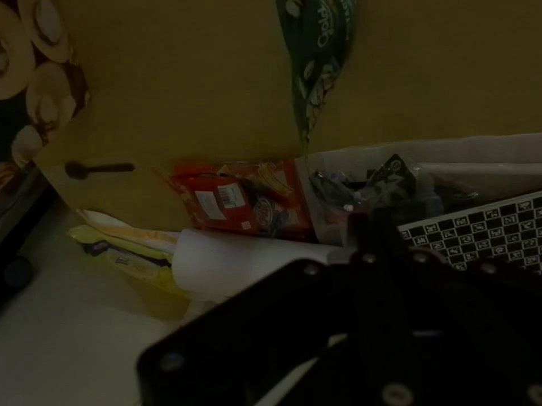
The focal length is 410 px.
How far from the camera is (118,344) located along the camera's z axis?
3.531 ft

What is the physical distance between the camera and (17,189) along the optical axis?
1488mm

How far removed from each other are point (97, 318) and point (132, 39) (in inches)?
33.28

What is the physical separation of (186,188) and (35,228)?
104.2 cm

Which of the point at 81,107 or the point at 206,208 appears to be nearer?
the point at 81,107

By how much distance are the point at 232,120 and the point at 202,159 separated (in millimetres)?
96

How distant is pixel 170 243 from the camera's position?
0.788m

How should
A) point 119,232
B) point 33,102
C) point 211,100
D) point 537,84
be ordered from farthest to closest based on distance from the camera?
point 119,232 > point 211,100 > point 33,102 > point 537,84

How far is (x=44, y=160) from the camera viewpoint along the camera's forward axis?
73.2 centimetres

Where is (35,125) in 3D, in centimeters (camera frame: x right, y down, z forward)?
(-28.0, -9.3, 51.6)

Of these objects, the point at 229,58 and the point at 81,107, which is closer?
the point at 229,58

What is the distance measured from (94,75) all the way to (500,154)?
0.554 metres

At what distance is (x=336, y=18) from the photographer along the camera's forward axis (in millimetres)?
365

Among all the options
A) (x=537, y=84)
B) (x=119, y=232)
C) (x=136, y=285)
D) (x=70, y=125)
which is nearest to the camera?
(x=537, y=84)

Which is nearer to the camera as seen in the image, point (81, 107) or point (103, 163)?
point (81, 107)

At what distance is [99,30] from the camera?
54.1cm

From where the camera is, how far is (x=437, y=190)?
0.558m

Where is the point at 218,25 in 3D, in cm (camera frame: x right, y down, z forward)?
(-6.1, -21.1, 49.8)

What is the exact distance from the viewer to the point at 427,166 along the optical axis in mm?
548

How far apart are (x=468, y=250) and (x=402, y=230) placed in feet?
0.368

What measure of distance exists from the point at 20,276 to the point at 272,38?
1.150 meters

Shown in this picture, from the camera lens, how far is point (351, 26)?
1.367 ft

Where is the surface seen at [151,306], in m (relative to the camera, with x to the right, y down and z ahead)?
(-0.292, 0.255, 1.040)
